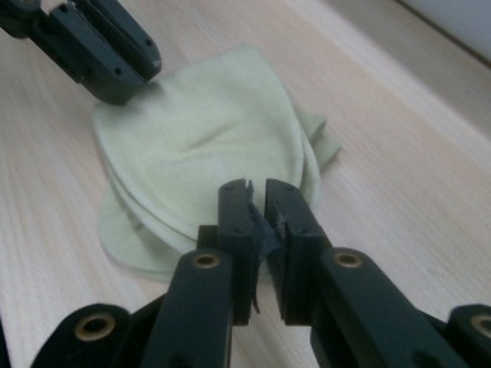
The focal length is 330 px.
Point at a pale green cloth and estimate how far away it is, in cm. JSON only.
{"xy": [210, 129], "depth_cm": 13.4}
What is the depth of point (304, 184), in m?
0.12
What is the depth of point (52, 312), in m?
0.13
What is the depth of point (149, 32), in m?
0.20
